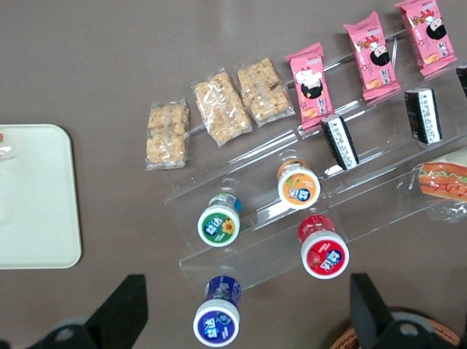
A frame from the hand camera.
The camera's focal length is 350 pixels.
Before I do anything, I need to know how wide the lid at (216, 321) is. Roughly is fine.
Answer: 2 inches
